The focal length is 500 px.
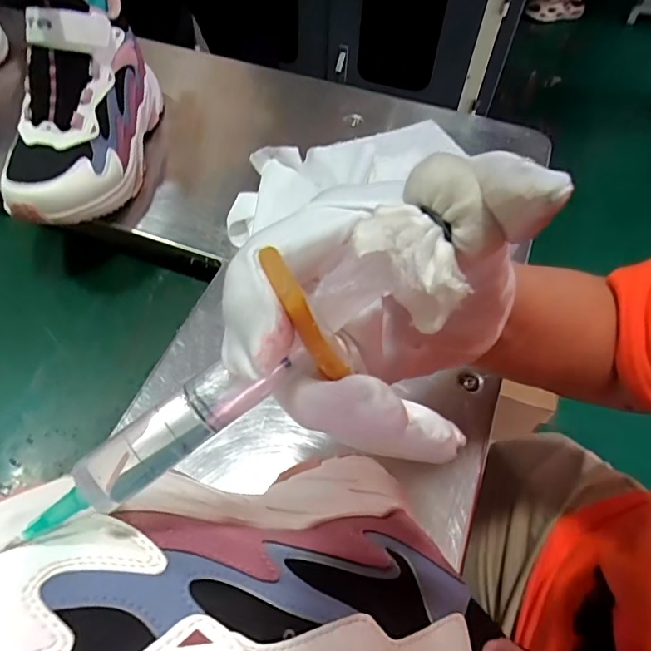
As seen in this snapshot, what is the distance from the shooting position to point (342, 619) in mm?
161

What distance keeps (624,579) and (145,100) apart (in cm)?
53.1

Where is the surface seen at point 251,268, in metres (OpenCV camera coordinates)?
(-0.019, -0.015, 0.130)

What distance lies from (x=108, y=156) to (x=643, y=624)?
474 mm

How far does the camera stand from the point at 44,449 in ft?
1.162

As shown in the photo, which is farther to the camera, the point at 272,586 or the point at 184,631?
the point at 272,586

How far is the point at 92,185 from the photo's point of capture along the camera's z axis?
41.0 cm

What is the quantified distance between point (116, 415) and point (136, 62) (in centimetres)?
33.4

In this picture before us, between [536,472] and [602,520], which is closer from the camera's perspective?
[602,520]

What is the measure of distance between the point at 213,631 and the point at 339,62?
1732mm

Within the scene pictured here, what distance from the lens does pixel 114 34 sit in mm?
433

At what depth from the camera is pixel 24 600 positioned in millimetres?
119

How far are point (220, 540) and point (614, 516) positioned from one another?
1.317 ft

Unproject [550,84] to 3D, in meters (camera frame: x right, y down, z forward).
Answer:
(1.078, -1.160, 2.512)

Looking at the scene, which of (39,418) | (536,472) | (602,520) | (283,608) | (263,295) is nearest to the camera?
(263,295)

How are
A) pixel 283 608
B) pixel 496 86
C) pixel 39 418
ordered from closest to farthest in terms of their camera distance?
pixel 283 608 → pixel 39 418 → pixel 496 86

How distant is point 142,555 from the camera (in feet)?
0.462

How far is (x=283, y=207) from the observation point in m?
0.434

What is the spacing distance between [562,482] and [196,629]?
0.438 metres

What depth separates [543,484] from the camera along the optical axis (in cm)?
48.7

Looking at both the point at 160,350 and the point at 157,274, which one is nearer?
the point at 160,350

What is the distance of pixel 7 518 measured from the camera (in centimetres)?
13.4

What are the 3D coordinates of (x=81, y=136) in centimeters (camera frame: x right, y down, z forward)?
(-20.4, -15.7, 41.1)
